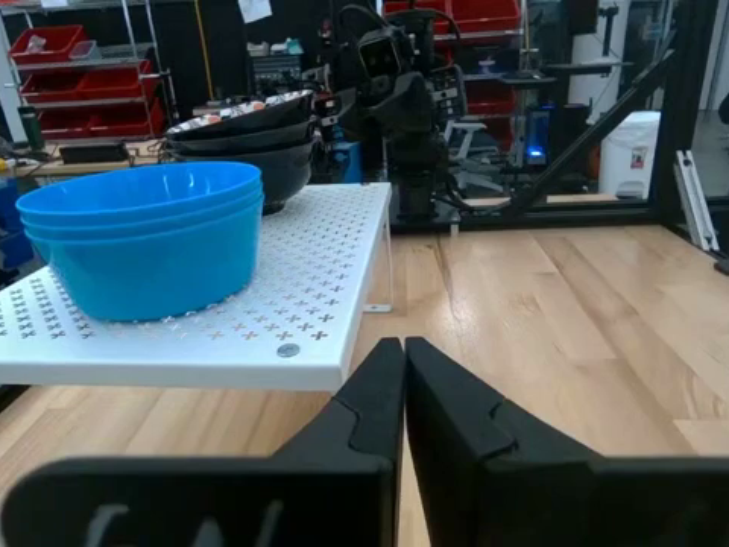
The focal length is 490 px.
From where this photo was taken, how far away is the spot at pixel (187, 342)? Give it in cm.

21.9cm.

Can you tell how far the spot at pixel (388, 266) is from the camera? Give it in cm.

61.4cm.

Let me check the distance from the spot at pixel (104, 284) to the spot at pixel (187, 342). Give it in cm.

4.9cm.

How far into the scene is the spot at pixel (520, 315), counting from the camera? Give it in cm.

50.4cm.

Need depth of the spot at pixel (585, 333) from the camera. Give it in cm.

46.3cm.

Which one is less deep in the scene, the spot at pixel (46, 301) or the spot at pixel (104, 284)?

The spot at pixel (104, 284).

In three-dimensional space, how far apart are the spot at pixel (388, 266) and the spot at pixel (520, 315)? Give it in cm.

17.8cm.

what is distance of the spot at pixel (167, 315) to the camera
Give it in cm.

24.3cm.

